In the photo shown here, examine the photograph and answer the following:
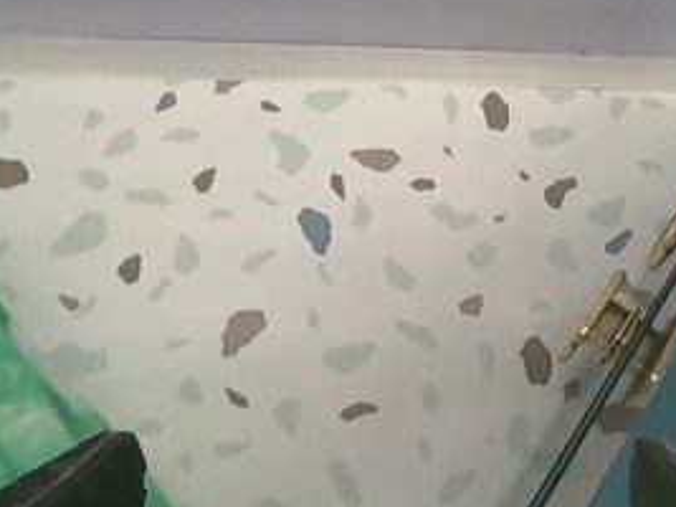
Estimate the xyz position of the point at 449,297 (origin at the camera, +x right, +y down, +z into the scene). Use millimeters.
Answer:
(45, 18, 395)

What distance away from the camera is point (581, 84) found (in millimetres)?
461

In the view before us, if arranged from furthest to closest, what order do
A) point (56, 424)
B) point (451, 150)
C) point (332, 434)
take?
point (451, 150) → point (332, 434) → point (56, 424)

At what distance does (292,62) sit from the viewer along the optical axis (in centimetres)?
44.4

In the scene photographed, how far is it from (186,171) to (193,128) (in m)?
0.021

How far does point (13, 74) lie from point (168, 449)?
17.3 centimetres

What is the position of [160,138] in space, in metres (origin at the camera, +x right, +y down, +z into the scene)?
(-0.071, -0.047, 0.415)

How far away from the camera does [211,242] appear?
39.6 cm

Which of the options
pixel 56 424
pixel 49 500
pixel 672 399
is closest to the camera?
pixel 49 500

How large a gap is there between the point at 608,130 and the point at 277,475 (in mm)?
217

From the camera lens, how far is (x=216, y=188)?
407 millimetres

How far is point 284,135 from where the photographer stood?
42.3cm

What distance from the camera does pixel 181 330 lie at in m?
0.377

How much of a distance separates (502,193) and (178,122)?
0.139 m

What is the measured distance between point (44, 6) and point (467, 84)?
0.184 metres

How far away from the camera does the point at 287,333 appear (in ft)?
1.252

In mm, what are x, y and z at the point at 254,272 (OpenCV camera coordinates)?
(-32, 8, 392)

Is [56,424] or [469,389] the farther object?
[469,389]

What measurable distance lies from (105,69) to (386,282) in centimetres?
15.1

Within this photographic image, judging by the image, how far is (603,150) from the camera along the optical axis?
0.438 metres

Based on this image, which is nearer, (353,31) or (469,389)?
(469,389)

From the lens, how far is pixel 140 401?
1.192 ft
